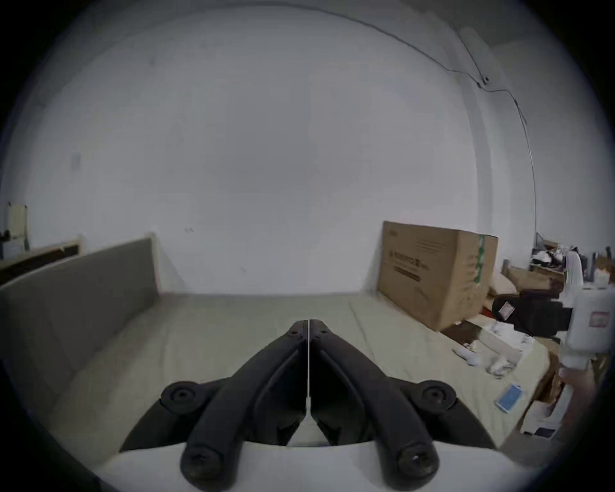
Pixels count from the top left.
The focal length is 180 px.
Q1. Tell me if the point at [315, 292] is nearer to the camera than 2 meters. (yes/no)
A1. yes

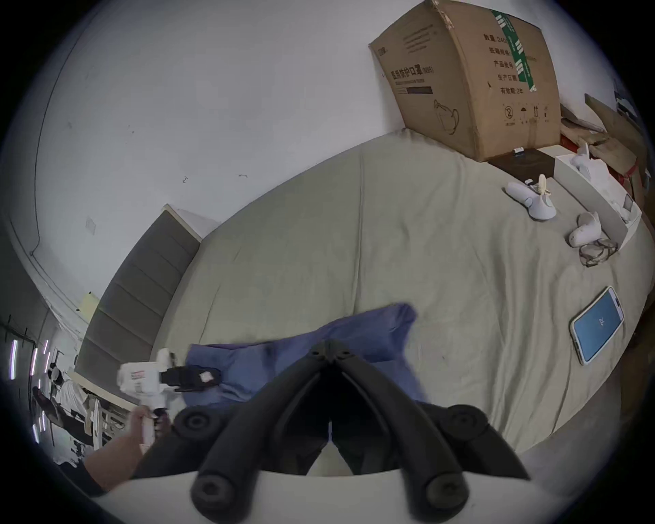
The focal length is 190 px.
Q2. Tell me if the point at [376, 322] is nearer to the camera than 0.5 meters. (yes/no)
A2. yes

